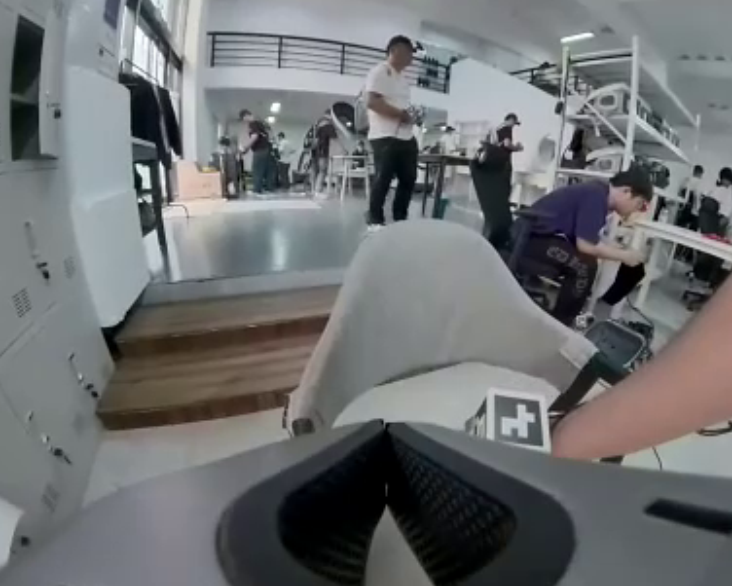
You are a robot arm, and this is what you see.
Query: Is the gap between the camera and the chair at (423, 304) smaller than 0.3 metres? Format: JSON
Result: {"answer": false}
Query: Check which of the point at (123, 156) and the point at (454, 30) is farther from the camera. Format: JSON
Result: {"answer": "point at (454, 30)"}
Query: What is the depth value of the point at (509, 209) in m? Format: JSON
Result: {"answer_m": 1.68}
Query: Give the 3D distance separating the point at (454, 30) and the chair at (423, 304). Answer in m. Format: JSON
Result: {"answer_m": 8.00}
